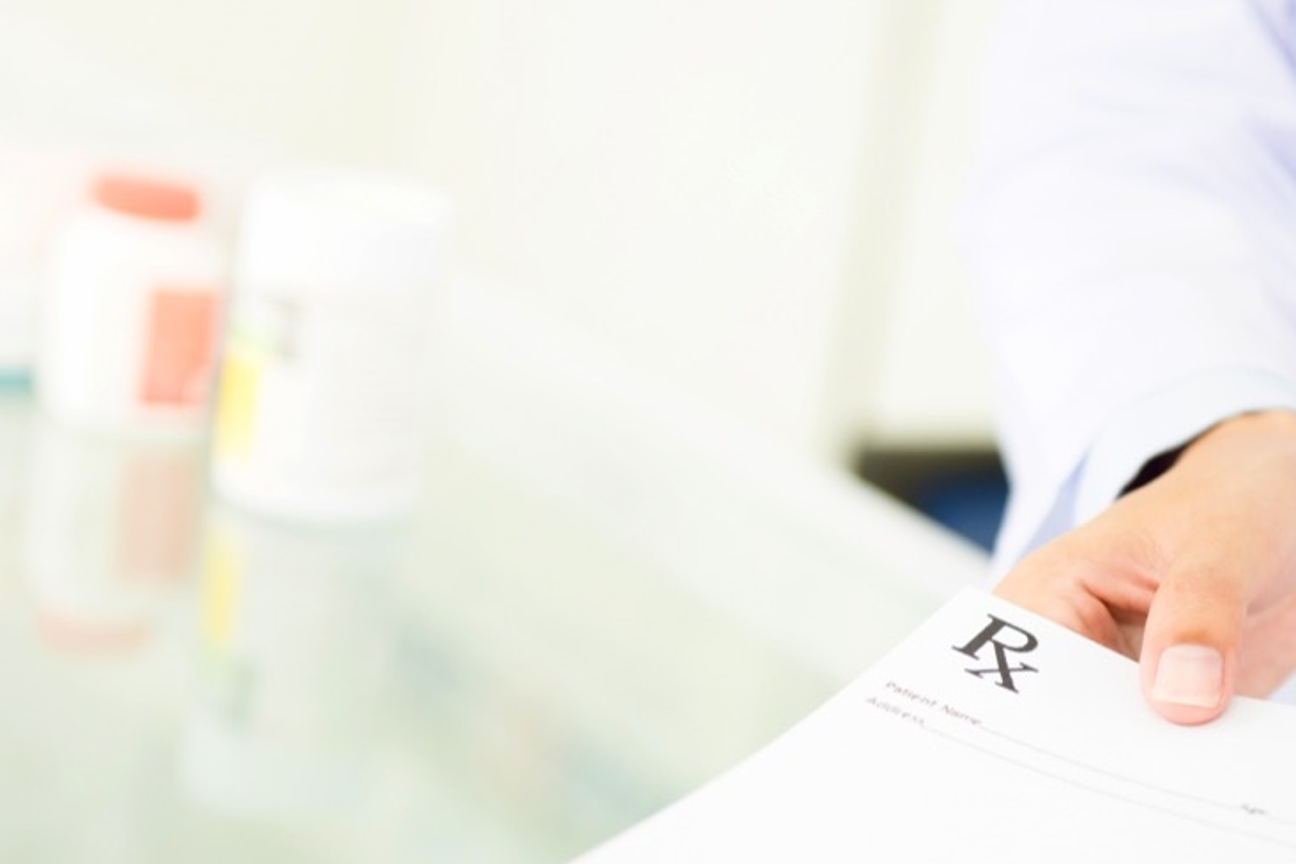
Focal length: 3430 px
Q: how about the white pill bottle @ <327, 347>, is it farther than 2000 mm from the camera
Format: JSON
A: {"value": false}
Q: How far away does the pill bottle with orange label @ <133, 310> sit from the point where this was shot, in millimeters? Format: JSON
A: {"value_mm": 961}
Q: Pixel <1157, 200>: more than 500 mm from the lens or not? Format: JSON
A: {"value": true}
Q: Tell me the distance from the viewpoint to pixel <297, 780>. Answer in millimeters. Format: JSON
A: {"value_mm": 804}
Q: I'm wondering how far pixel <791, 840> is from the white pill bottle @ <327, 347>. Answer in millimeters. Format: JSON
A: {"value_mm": 339}
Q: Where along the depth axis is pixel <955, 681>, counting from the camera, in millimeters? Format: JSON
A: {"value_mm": 678}
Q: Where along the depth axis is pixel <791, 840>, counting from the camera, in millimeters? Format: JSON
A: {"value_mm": 629}
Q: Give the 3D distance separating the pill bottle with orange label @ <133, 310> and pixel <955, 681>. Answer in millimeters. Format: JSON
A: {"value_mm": 370}
